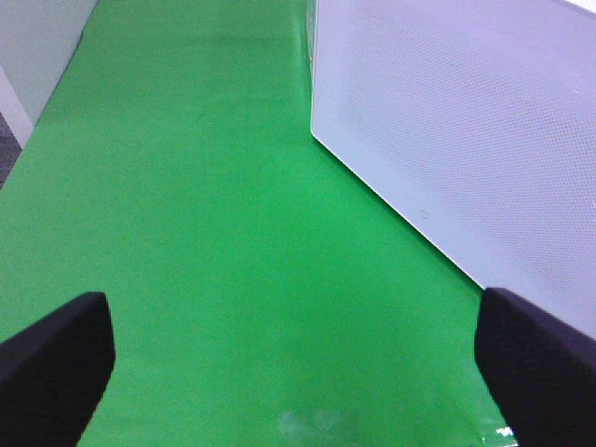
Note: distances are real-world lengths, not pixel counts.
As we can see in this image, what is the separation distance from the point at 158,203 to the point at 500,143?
0.328 metres

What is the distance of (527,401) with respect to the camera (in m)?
0.100

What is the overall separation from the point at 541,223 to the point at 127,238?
358 mm

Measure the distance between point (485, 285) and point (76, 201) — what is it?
1.332 ft

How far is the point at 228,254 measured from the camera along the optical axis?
435mm

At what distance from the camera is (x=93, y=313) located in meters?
0.109

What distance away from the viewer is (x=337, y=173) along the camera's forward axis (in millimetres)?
507

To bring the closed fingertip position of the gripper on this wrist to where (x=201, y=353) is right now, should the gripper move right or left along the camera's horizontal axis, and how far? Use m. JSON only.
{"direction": "left", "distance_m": 0.076}

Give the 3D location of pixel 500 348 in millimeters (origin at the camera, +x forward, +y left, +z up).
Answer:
(110, -48, -34)

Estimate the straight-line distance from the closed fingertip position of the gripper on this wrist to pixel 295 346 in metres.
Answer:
0.265

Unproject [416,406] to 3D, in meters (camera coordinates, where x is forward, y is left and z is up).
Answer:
(0.341, -0.089, -0.149)

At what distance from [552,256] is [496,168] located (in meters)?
0.072

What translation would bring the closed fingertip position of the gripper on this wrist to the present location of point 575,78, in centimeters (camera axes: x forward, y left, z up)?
(14.1, -15.7, 10.2)

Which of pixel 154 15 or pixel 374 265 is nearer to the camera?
pixel 374 265

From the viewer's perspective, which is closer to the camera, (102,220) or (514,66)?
(514,66)

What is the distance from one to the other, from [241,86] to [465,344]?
1.392ft

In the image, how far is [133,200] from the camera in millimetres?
483

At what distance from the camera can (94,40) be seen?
0.705 m

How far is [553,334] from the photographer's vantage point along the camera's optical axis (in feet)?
0.304

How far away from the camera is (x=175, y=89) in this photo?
2.024 feet

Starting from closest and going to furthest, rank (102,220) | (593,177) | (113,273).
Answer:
1. (593,177)
2. (113,273)
3. (102,220)

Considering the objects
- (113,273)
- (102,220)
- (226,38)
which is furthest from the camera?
(226,38)

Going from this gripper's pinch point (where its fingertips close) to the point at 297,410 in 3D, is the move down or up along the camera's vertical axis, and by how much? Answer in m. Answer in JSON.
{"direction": "down", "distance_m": 0.120}

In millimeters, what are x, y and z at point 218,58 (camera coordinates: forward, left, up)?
(670, 113, 211)

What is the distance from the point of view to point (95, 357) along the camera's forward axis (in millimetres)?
110

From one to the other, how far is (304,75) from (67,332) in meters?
0.581

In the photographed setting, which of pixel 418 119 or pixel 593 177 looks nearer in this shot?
pixel 593 177
